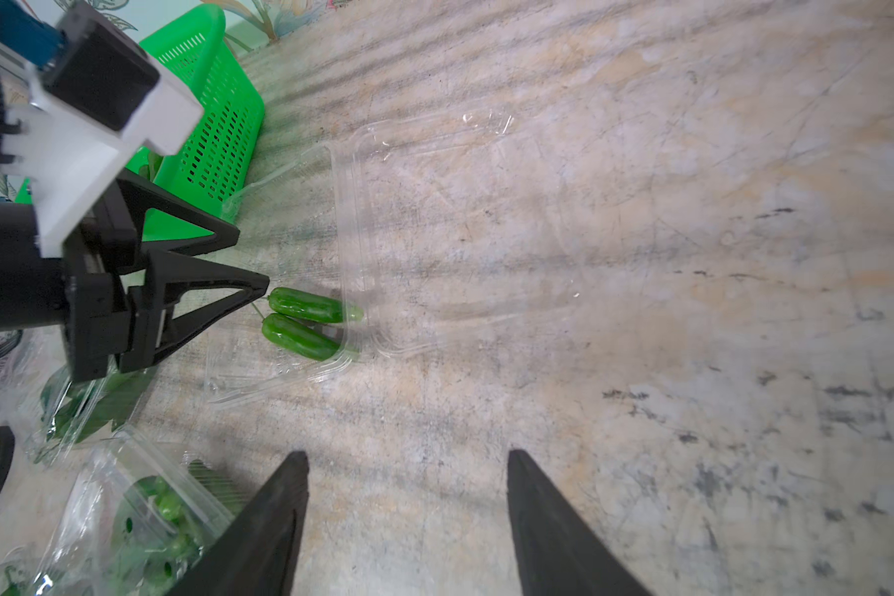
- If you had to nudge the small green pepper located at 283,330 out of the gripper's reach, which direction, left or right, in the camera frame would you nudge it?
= left
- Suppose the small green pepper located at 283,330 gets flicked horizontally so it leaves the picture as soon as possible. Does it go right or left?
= left
